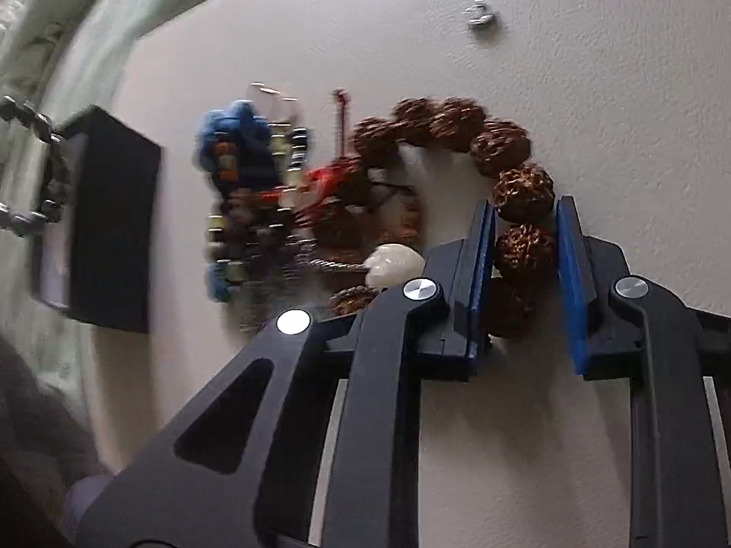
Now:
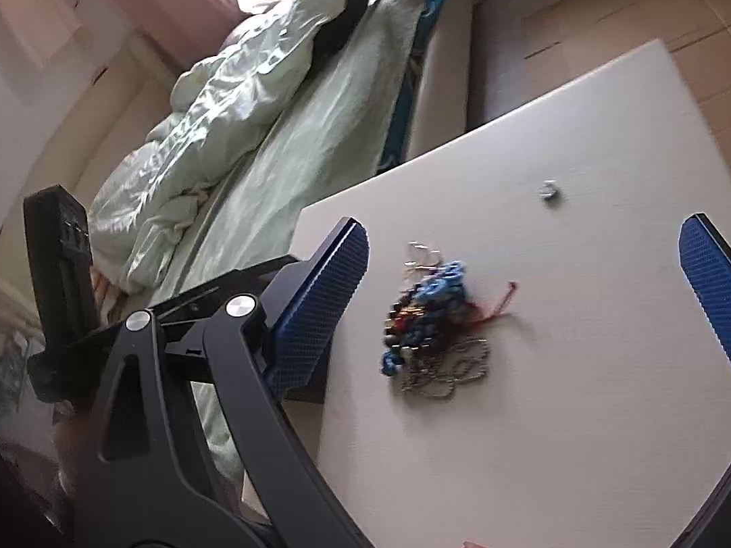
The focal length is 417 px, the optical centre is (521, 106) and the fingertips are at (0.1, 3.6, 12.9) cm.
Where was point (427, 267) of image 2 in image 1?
[277, 125]
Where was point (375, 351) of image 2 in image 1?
[197, 266]
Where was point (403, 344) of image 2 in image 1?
[231, 254]
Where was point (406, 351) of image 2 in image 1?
[236, 268]
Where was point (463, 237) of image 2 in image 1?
[344, 77]
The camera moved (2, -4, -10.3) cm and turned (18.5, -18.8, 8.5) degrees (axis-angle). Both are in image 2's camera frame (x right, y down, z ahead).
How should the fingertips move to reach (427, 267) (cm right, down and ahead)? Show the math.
Same point in image 1: (277, 125)
Lens distortion: too large to triangulate
Depth: about 28.5 cm
Right of the camera: about -6.9 cm
Down from the camera: about 11.9 cm
Offset = (right, down, depth) - fingertips = (-6.9, 11.9, 28.5) - (0.1, 3.6, 12.9) = (-7.0, 8.3, 15.6) cm
Would closing now pinch that exact spot? no
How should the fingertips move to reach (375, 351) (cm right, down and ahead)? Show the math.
Same point in image 1: (197, 266)
Lens distortion: too large to triangulate
Depth: about 25.5 cm
Right of the camera: about -10.8 cm
Down from the camera: about 18.1 cm
Offset = (right, down, depth) - fingertips = (-10.8, 18.1, 25.5) - (0.1, 3.6, 12.9) = (-10.9, 14.5, 12.6) cm
Would closing now pinch that exact spot? no
